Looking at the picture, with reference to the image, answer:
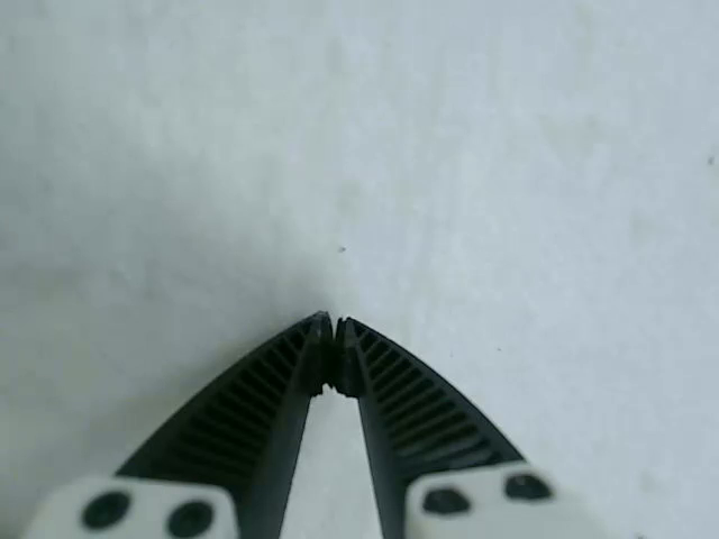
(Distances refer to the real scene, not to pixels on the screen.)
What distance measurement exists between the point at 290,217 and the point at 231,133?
27 mm

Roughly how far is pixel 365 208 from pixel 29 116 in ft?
0.283

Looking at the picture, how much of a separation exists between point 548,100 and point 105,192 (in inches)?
5.35

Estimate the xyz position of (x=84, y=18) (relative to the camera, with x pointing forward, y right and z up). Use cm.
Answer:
(12.1, -6.9, 6.0)

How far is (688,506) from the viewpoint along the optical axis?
0.215 m

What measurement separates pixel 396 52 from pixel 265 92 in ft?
0.132

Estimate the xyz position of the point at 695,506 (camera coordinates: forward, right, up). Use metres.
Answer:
(0.217, 0.140, -0.102)

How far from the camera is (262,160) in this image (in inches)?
5.43

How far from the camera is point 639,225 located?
0.186m

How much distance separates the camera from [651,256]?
7.40 inches

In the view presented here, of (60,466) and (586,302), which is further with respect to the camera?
(586,302)

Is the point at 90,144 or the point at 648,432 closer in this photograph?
the point at 90,144

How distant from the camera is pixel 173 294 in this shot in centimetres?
13.4

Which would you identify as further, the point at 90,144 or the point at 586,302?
the point at 586,302

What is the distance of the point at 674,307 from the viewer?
0.196m

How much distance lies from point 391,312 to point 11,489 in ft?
0.358

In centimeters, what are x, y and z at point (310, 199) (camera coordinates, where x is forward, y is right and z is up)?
(14.3, -1.7, 2.0)

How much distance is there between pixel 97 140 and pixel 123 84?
0.015 metres

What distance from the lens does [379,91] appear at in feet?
0.482

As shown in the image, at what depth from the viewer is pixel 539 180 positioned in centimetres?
16.9

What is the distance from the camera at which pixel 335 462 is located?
0.515 feet
